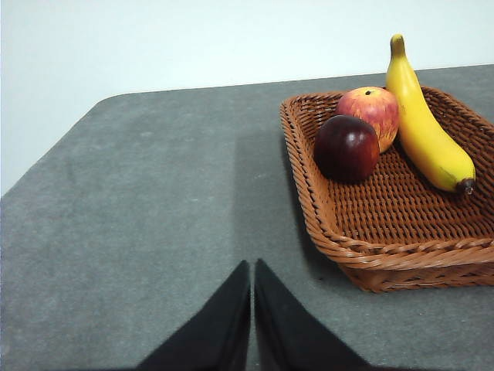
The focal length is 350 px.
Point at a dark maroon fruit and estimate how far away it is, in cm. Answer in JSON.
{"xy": [347, 143], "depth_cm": 32.7}
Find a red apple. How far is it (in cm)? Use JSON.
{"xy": [371, 103], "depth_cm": 36.7}
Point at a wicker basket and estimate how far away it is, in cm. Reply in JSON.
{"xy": [395, 232], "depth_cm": 29.3}
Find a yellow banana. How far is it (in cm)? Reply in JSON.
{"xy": [438, 156], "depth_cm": 32.0}
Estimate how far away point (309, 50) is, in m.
0.672
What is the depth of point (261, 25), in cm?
64.4
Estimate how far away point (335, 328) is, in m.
0.233
